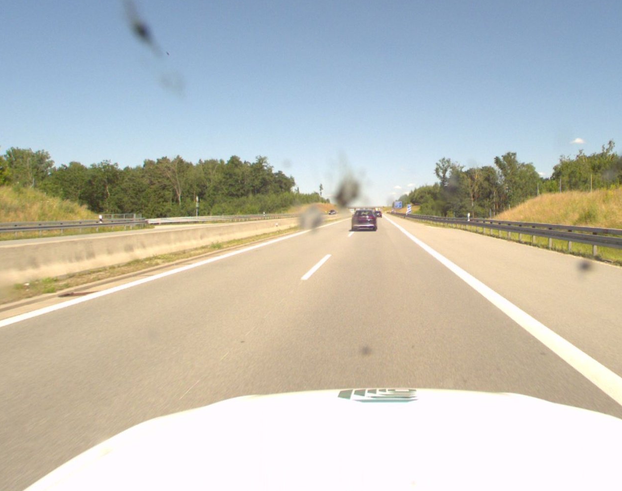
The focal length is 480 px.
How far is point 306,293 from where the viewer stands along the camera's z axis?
30.3ft

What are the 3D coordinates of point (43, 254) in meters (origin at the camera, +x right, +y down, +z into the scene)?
(-5.61, 0.15, 11.16)

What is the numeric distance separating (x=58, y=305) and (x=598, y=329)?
27.2ft

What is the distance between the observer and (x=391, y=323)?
6474 mm

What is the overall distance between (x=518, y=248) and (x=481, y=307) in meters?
11.7

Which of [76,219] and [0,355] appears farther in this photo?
[76,219]

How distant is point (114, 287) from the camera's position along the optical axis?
10591mm

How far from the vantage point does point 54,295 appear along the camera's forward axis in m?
9.74

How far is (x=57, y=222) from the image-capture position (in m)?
33.6

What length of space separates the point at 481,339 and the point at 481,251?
11.9 m

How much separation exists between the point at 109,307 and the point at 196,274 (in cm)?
395

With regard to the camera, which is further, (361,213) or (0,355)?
(361,213)

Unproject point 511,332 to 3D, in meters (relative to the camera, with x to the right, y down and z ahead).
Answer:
(2.49, 1.05, 5.70)

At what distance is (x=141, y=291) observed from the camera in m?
9.89

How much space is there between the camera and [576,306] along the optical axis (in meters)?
7.02

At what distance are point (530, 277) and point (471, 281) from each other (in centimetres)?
140

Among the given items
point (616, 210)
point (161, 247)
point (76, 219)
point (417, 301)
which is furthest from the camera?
point (76, 219)

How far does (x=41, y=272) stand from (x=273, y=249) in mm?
9727

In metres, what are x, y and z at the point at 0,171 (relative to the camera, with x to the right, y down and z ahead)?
(-24.78, -6.14, 42.34)

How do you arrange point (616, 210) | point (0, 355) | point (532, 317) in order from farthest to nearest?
point (616, 210), point (532, 317), point (0, 355)

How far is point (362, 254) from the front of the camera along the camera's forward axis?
54.7 ft

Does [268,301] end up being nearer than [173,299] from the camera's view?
Yes

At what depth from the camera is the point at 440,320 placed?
657cm
